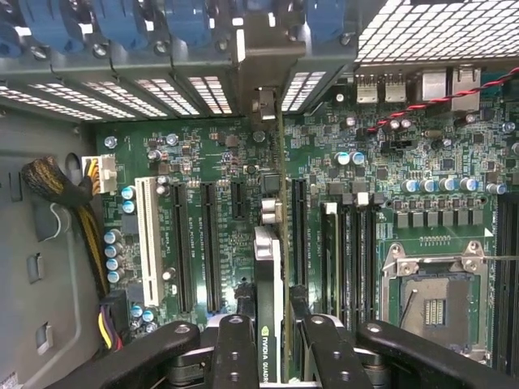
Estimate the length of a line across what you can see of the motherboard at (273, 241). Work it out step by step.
True size ≈ 27.1 cm
Opposite edges: (106, 253), (497, 226)
Apparent size = √((497 − 106)² + (253 − 226)²) = 392 px
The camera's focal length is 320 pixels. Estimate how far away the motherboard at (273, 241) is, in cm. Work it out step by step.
Distance from the camera = focal length × true size ÷ apparent size = 320 × 27.1 ÷ 392 = 22.1 cm
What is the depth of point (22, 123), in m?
0.16
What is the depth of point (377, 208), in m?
0.21
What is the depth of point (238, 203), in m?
0.21
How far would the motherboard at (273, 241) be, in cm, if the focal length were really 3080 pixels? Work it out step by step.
Distance from the camera = focal length × true size ÷ apparent size = 3080 × 27.1 ÷ 392 = 212.9 cm
